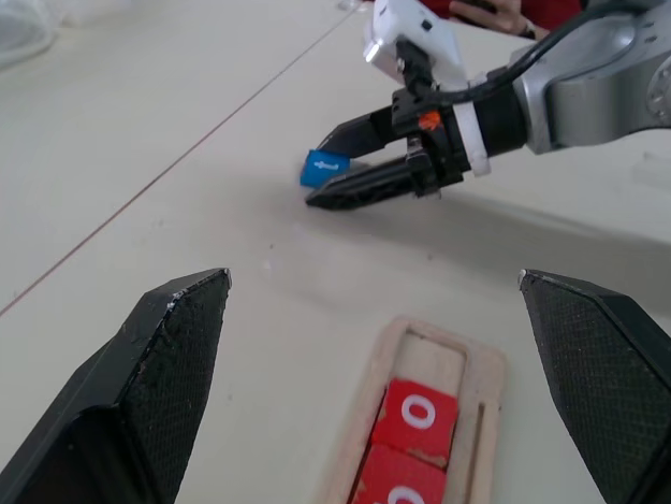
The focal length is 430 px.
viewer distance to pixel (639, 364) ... 62 mm
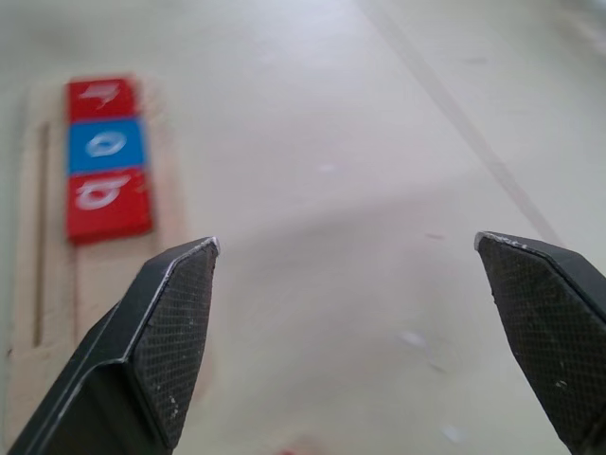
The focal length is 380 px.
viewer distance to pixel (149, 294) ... 67 mm
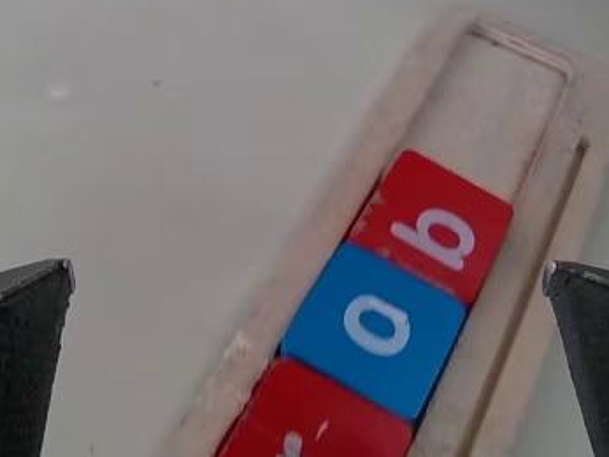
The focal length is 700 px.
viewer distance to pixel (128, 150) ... 171 mm
